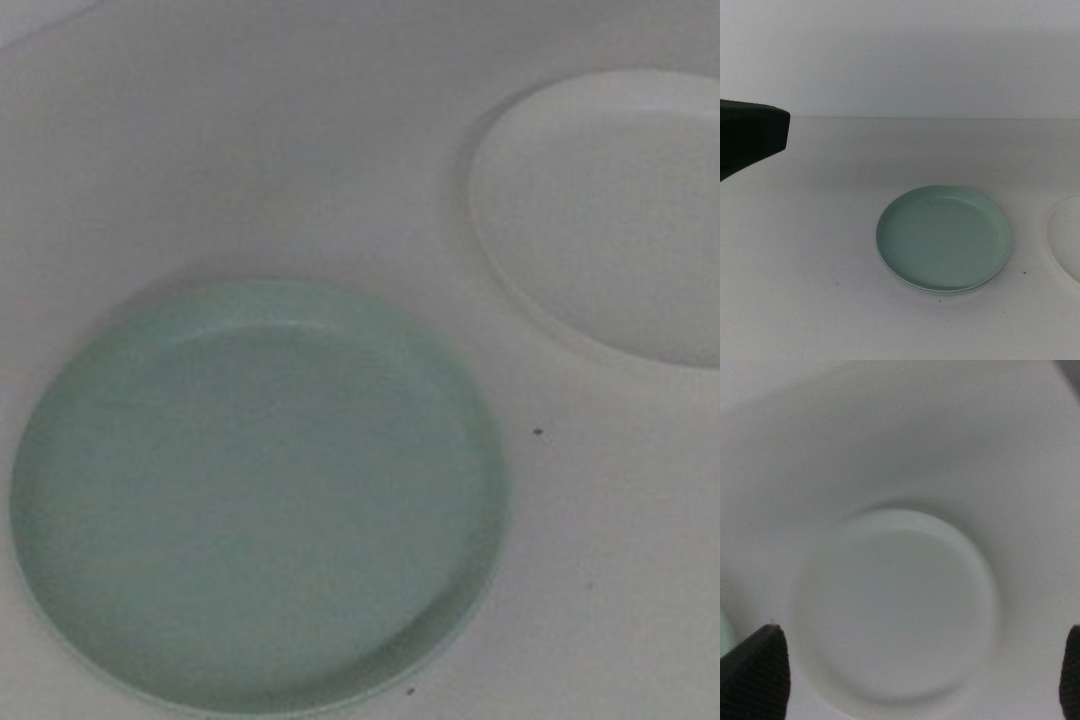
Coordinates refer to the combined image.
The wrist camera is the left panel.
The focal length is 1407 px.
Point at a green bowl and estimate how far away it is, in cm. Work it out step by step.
Pixel: (257, 490)
Endpoints: (11, 496), (506, 496)
Apparent size = 506 - 11 = 495 px
Physical size ≈ 18.7 cm
Distance = focal length * physical size / apparent size = 1407 * 18.7 / 495 = 53.2 cm
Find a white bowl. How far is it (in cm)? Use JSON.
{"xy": [675, 216], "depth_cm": 64.7}
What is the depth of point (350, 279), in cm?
62.4
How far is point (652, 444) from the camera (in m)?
0.56
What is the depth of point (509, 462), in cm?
55.8
